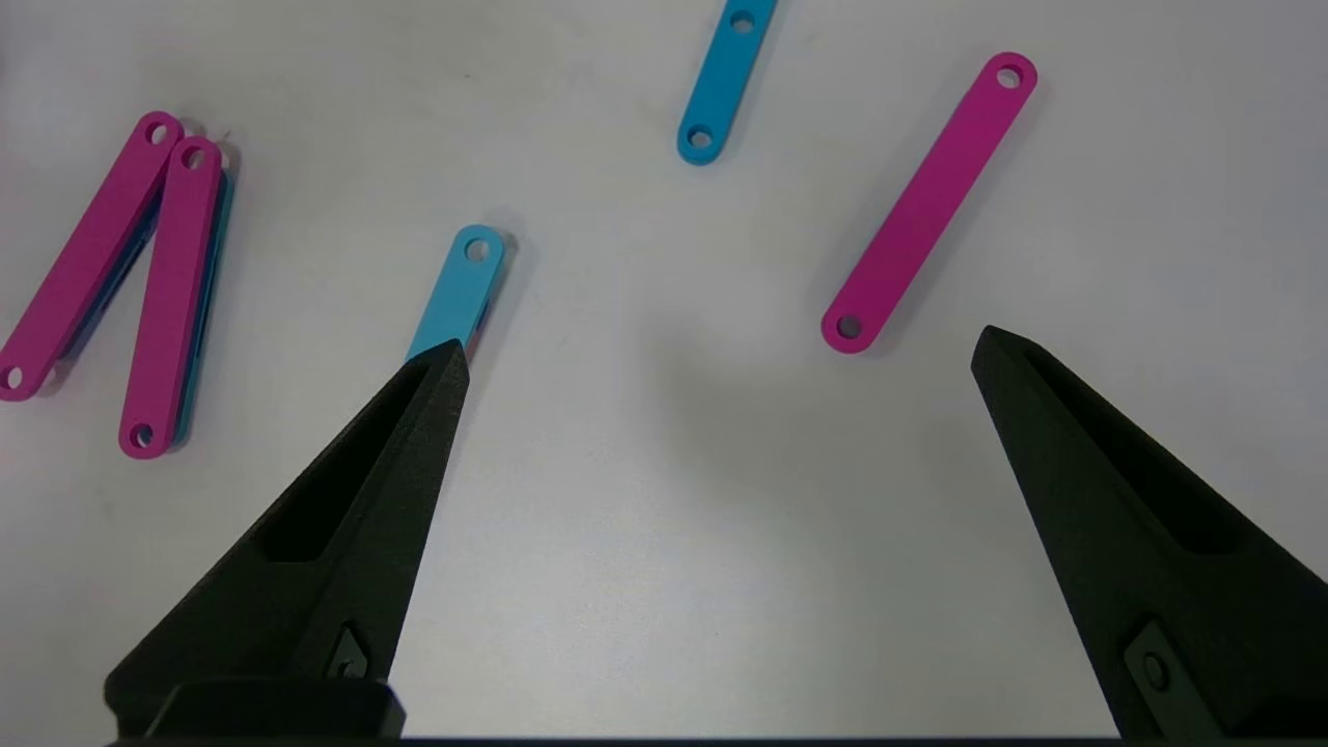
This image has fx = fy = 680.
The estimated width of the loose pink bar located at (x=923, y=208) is 1.9 cm.
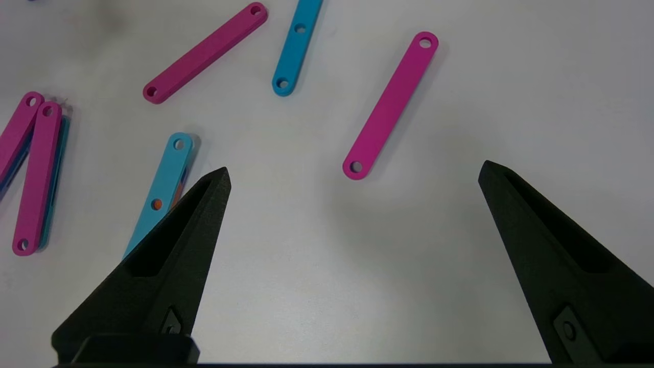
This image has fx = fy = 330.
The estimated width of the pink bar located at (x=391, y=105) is 2.0 cm.
